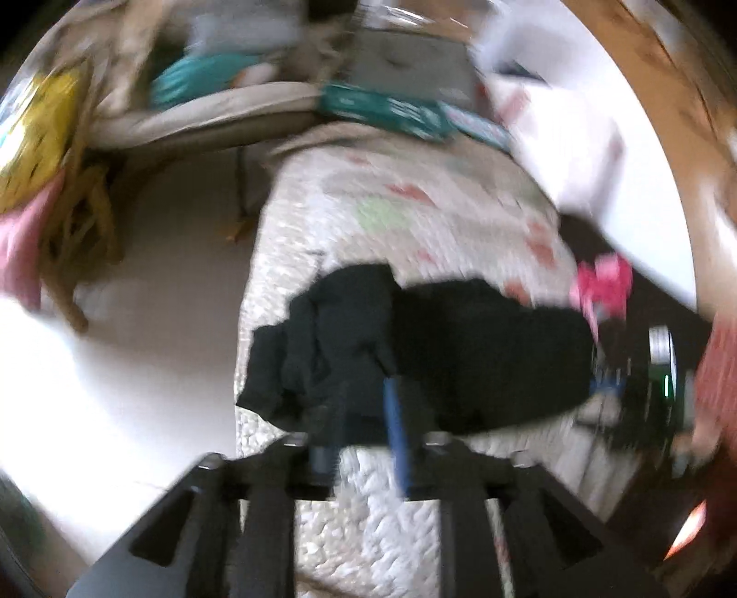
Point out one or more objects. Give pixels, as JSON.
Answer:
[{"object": "pants", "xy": [460, 358]}]

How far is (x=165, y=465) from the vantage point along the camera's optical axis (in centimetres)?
37.4

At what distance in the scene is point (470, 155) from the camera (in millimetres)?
632

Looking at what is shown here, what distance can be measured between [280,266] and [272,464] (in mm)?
289

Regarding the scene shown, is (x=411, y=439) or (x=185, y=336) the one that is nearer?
(x=411, y=439)

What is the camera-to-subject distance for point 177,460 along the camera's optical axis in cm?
39.1

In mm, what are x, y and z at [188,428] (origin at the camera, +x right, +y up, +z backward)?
(-346, -233, -434)

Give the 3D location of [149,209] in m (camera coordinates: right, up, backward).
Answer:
(-0.736, 0.338, -0.704)

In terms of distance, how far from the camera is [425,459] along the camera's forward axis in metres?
0.072

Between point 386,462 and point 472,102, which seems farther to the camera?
point 472,102

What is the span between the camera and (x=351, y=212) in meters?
0.386

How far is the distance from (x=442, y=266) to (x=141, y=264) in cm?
75.8

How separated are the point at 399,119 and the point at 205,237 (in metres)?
0.607

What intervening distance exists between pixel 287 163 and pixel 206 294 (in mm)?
363

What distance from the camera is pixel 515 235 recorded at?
1.660 feet

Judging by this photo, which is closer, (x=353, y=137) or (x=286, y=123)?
(x=286, y=123)

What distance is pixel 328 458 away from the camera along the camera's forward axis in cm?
7.3

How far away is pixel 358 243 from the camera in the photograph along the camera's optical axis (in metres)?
0.351
